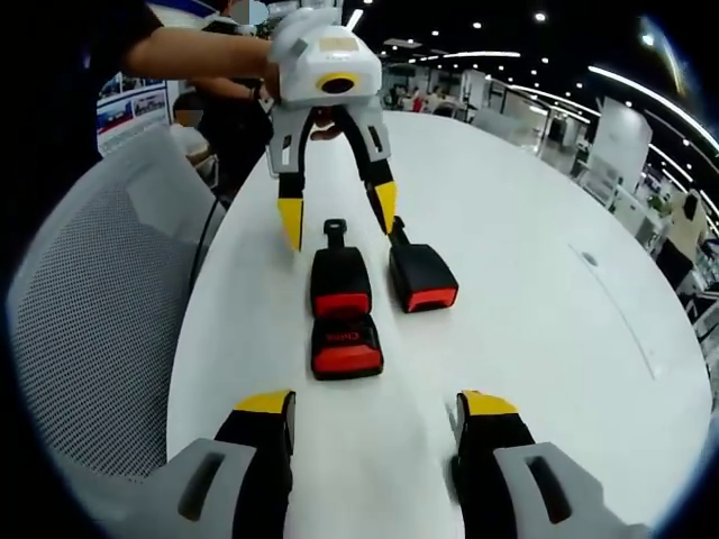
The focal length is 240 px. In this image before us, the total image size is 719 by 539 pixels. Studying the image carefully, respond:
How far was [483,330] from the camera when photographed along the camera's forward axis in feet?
0.668

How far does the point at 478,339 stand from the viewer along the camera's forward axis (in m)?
0.197

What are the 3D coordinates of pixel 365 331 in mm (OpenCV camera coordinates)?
(-1, 38, 170)

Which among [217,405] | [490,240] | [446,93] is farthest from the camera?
[446,93]

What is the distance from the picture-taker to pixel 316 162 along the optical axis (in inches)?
19.29

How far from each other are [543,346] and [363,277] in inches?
7.74

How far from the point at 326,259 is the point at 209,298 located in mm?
138

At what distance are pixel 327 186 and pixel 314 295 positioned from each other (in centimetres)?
27.0

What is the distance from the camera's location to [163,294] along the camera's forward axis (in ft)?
0.627

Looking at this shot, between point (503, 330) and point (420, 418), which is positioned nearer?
point (420, 418)

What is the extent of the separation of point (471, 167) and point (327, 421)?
2.009 feet

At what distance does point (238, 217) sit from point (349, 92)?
0.265 meters

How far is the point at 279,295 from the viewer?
224 mm

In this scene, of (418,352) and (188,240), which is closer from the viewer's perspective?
(418,352)

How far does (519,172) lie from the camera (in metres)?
0.565

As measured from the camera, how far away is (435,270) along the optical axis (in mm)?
212

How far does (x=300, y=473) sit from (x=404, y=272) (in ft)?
0.604

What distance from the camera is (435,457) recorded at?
129mm

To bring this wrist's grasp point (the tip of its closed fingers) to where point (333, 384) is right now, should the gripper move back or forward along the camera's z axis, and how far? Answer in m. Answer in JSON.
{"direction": "forward", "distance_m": 0.042}

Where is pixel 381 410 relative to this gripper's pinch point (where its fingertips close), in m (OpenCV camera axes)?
(0.006, 0.034, 0.030)

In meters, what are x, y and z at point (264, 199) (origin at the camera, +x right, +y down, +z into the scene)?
(-0.176, -0.137, 0.366)

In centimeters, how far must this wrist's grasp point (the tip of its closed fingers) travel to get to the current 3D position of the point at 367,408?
4.5

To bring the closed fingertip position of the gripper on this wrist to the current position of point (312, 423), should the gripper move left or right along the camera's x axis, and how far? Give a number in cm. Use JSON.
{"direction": "left", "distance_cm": 4.3}

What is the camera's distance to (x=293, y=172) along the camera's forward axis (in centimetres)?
17.8

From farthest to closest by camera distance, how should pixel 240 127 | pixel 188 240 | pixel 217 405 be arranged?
pixel 240 127 → pixel 188 240 → pixel 217 405

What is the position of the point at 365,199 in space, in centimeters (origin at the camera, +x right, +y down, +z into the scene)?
(-0.3, -12.6, 36.2)

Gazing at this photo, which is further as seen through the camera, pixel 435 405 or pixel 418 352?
pixel 418 352
